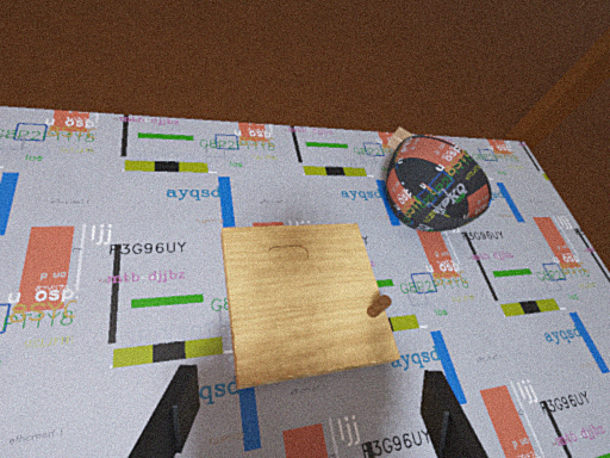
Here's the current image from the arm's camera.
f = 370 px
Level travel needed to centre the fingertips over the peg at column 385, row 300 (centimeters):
11.9
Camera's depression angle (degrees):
54
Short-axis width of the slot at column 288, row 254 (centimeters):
1.8
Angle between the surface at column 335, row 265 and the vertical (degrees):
90
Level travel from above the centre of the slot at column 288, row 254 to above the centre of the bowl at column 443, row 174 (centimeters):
16.7
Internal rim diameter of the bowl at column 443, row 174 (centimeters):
10.2
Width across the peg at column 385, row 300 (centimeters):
1.0
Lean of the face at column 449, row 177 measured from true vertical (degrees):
23
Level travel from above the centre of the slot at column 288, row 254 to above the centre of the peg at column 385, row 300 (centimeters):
8.5
